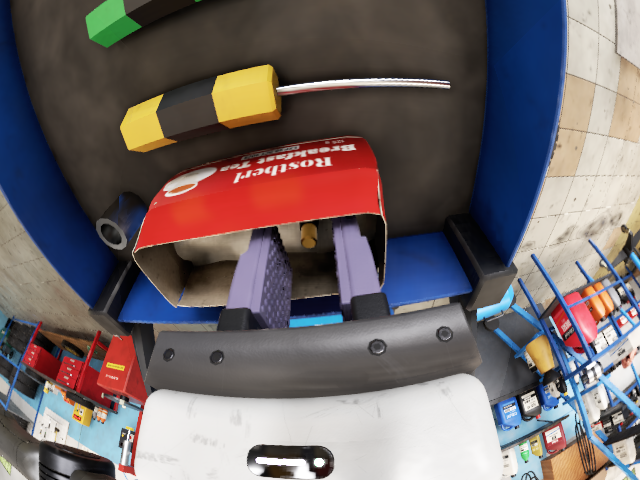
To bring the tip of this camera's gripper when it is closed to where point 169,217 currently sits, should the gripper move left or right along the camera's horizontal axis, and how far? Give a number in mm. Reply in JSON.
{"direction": "left", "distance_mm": 73}

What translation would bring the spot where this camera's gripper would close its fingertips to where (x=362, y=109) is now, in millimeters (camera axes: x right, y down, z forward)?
(32, -83, 13)

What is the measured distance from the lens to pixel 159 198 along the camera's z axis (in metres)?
0.136

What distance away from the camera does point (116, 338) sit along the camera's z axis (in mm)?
1983

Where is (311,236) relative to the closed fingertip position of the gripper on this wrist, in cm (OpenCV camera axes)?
(0.1, -0.3, -0.1)

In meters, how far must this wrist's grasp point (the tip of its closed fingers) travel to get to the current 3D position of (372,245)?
0.052

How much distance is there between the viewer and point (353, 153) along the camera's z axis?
132 millimetres

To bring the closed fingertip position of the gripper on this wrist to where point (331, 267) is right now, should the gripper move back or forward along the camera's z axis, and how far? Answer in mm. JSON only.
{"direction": "forward", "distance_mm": 27}

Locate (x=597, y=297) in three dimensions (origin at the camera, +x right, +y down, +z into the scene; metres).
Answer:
(2.009, 0.416, 1.043)

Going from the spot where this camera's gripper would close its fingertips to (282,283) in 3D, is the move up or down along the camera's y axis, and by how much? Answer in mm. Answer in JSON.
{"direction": "down", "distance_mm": 18}

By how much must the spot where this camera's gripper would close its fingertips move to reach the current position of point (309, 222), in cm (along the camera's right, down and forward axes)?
(0.0, -1.1, 0.7)

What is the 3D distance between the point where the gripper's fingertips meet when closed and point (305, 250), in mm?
41

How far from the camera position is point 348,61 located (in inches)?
4.89

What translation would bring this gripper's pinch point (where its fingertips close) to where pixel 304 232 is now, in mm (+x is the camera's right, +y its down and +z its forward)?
(-3, -5, 2)

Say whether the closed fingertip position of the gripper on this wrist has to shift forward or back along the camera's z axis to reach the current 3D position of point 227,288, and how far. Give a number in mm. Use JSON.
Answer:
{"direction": "forward", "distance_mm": 24}

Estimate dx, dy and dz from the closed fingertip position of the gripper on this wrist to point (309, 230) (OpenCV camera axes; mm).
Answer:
(0, -6, 2)

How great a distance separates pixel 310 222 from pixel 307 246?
0.014m

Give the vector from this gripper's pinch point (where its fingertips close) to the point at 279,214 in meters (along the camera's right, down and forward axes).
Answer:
(-0.012, -0.012, -0.025)
